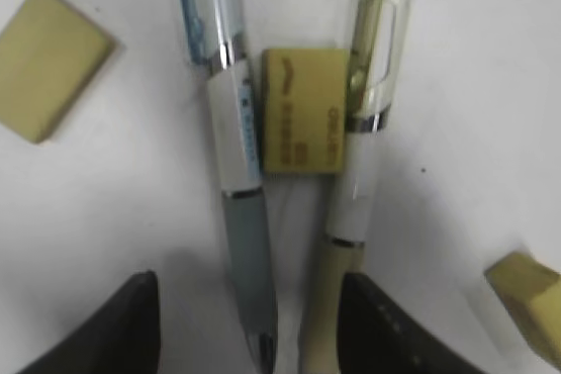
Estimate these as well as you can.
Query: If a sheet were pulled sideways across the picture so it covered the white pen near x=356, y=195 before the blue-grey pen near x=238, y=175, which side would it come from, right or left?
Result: right
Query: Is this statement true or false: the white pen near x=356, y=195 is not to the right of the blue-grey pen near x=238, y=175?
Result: false
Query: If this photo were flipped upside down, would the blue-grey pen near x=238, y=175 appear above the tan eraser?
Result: yes
